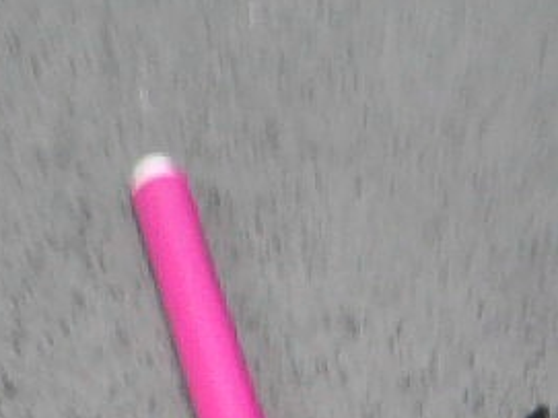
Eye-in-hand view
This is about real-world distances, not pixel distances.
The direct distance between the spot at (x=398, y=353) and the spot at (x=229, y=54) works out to 11.5 centimeters.
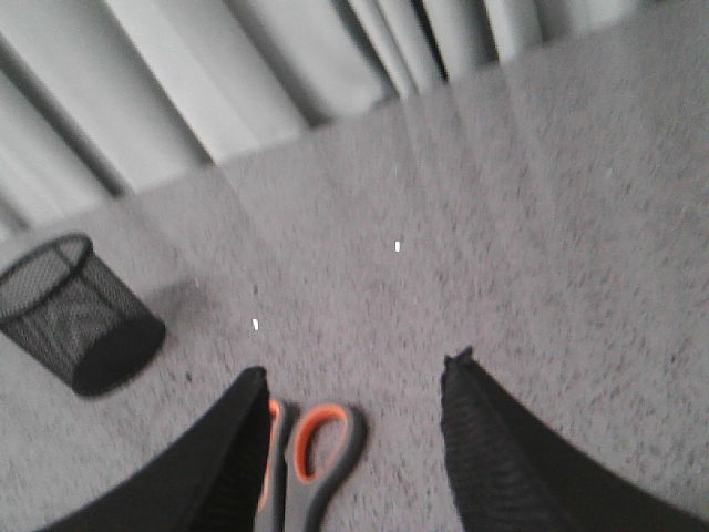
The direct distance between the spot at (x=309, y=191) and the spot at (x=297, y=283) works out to 13.1 centimeters.
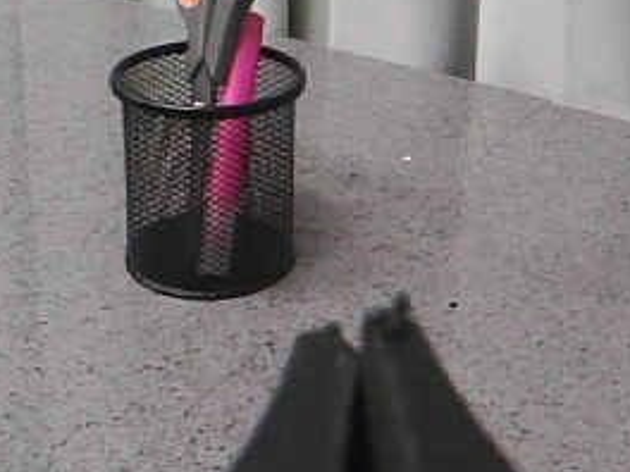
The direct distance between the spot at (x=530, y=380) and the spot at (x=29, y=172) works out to 30.9 centimeters.
